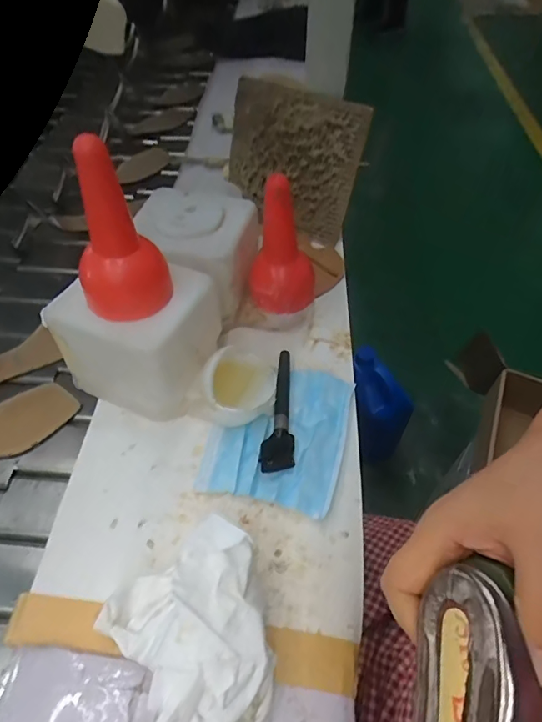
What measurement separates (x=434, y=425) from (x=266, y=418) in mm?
943

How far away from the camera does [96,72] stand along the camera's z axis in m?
0.988

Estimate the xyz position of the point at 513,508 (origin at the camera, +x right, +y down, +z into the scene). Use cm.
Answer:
(12.4, 7.5, 23.8)

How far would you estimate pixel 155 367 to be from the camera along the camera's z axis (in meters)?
0.391

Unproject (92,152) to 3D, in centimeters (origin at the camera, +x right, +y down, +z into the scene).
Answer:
(-11.8, -13.7, 30.8)

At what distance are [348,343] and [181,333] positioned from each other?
0.190 meters

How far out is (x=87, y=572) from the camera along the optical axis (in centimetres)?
36.9

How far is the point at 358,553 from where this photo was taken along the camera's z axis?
1.262 ft

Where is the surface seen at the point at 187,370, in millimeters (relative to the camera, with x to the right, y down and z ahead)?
(-77, 9, 426)

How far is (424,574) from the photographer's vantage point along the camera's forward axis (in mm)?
248

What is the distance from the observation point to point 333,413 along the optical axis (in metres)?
0.454

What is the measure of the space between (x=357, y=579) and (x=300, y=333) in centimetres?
25.8

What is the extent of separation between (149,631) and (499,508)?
241 mm

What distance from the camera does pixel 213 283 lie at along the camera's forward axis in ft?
1.410

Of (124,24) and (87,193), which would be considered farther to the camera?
(124,24)

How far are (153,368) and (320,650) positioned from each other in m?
0.249

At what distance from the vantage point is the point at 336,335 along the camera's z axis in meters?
0.514

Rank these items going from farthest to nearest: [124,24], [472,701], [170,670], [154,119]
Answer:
[124,24], [154,119], [170,670], [472,701]

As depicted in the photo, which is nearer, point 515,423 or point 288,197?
point 288,197

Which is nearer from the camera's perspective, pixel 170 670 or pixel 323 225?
pixel 170 670

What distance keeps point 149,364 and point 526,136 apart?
176.1cm

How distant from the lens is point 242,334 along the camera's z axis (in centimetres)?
51.9

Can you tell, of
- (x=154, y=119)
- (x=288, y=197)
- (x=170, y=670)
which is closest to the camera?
(x=170, y=670)
